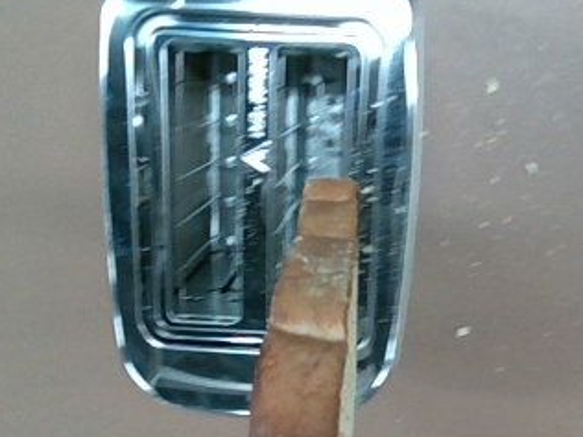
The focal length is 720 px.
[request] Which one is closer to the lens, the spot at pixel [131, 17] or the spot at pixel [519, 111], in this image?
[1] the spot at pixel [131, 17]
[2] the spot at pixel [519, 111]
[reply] 1
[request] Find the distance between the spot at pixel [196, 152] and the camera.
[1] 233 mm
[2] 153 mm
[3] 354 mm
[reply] 3
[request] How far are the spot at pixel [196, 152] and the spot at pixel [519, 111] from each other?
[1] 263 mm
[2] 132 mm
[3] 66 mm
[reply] 1
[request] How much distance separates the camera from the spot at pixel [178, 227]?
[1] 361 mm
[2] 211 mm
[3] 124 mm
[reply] 1
